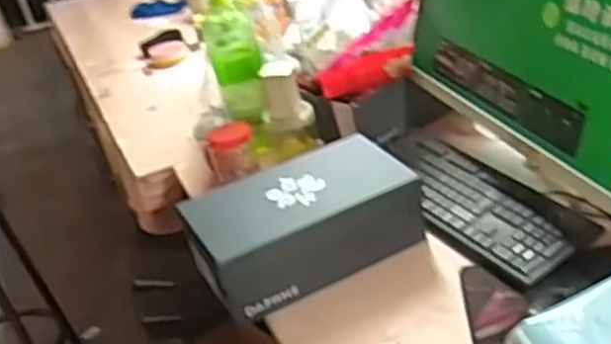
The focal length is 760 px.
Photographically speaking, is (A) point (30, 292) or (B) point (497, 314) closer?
(B) point (497, 314)

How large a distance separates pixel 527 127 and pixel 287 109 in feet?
1.408

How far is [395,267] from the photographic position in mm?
1050

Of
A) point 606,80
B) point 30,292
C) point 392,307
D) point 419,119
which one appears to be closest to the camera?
point 606,80

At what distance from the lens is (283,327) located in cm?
98.0

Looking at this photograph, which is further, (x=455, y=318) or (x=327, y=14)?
(x=327, y=14)

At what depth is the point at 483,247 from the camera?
39.63 inches

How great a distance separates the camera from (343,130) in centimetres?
128.9

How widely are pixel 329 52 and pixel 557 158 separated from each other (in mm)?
487

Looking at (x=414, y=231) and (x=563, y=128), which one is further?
(x=414, y=231)

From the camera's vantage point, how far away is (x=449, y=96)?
1.224m

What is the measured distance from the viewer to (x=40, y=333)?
1902mm

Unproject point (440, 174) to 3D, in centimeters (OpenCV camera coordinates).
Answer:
(21.0, 0.4, 115.2)

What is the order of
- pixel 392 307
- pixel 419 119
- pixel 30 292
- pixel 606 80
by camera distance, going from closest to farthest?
pixel 606 80, pixel 392 307, pixel 419 119, pixel 30 292

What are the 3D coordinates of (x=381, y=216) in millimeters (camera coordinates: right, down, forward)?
(107, 62, 1037)

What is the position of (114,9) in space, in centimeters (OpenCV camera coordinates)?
(-56.5, -49.3, 245.3)

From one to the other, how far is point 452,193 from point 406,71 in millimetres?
239

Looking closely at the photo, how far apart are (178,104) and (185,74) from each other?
0.188m

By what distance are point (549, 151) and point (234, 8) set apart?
60.2 centimetres

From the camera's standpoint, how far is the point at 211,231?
1.007m

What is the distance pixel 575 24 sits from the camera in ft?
2.965

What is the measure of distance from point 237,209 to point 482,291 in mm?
345

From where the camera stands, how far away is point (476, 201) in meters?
1.074
